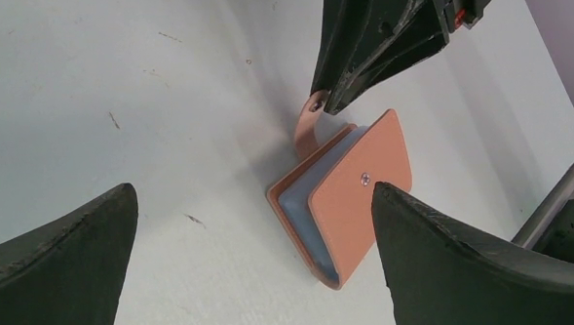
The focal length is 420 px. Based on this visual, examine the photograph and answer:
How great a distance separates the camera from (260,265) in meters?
0.260

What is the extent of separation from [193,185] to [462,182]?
0.278m

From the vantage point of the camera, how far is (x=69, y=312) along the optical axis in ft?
0.308

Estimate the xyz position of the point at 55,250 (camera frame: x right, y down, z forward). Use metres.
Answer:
(-0.049, 0.019, 0.086)

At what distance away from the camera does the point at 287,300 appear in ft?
0.874

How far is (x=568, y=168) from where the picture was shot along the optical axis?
1.851 feet

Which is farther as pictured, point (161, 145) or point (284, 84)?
point (284, 84)

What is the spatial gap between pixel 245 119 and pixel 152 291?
0.120 meters

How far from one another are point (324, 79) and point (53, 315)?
0.199m

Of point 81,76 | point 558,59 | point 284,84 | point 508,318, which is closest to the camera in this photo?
point 508,318

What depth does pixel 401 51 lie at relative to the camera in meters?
0.240

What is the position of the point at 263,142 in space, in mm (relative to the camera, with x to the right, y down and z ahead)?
(-16, -13, 281)

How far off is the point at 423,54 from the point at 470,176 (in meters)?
0.215

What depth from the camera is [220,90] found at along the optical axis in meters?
0.269

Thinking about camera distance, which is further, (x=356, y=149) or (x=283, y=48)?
(x=283, y=48)

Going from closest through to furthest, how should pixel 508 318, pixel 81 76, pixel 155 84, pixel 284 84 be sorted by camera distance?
pixel 508 318
pixel 81 76
pixel 155 84
pixel 284 84

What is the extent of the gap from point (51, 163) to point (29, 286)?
14.2cm

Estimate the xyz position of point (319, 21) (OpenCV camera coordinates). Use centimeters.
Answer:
(2.6, -11.5, 34.0)

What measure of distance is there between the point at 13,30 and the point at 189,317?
17.6cm

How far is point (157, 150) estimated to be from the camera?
0.235m

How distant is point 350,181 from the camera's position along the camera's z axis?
0.264m

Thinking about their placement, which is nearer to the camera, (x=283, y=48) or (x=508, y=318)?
(x=508, y=318)

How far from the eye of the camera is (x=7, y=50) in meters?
0.197
